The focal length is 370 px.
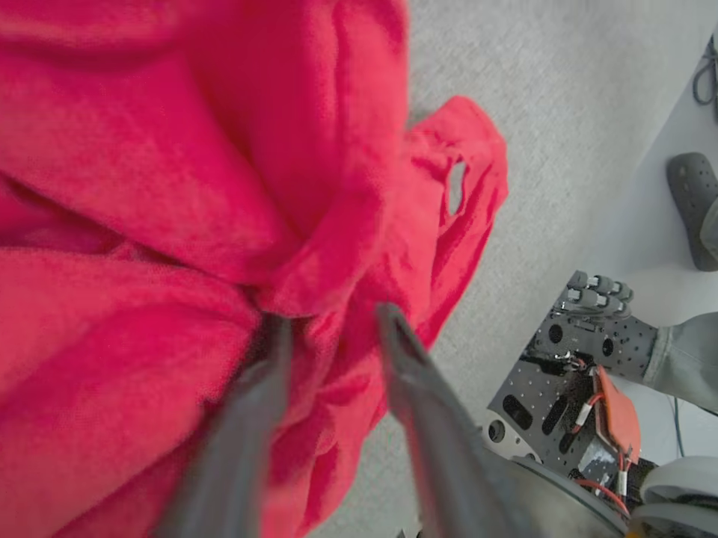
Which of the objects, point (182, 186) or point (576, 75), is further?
point (576, 75)

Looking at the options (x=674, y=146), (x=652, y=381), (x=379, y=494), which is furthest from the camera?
(x=674, y=146)

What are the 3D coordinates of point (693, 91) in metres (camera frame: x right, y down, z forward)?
(0.718, -0.381, 0.775)

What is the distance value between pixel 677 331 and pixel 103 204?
2.684 feet

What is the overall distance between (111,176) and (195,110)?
0.024 m

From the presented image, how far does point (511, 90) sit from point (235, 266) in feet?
0.494

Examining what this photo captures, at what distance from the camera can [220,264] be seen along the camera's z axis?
0.285 feet

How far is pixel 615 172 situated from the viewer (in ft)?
0.738

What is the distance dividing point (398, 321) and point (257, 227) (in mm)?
42

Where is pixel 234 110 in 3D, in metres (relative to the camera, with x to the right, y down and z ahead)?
(-0.030, -0.039, 0.086)

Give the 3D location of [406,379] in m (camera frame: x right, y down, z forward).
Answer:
(0.010, 0.023, 0.078)

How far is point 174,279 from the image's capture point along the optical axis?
82 mm

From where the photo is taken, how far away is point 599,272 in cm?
67.0

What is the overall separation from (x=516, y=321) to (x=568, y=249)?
5.4cm

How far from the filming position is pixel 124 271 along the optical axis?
7.5 cm

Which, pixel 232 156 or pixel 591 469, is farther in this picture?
pixel 591 469

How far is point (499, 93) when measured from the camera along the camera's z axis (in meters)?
0.163

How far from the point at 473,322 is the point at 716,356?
0.661 m

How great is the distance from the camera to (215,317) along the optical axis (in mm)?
85

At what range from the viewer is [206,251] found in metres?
0.085

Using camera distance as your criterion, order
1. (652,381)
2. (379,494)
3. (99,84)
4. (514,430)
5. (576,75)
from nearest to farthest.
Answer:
(99,84) → (379,494) → (576,75) → (514,430) → (652,381)

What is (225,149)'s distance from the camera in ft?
0.280

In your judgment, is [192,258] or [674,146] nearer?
[192,258]
